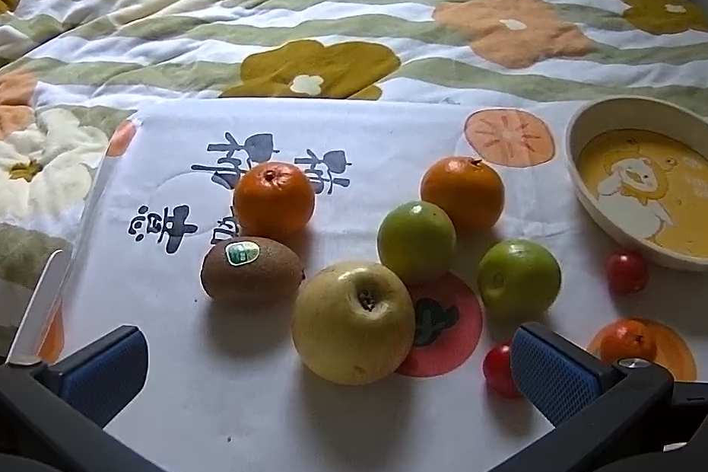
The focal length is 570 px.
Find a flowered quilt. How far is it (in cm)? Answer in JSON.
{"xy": [11, 59], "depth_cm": 98.4}
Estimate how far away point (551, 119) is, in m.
0.503
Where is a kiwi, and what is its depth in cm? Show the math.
Pixel: (247, 269)
Endpoints: (201, 271), (303, 271)
Span in pixels = 303 - 201 = 102 px
Physical span ≈ 6.6 cm
Distance = focal length * physical span / span in pixels = 570 * 6.6 / 102 = 36.9 cm
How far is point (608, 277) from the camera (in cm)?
36.5
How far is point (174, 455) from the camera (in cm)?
29.7
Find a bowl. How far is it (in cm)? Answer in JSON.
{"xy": [690, 193], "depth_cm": 42.2}
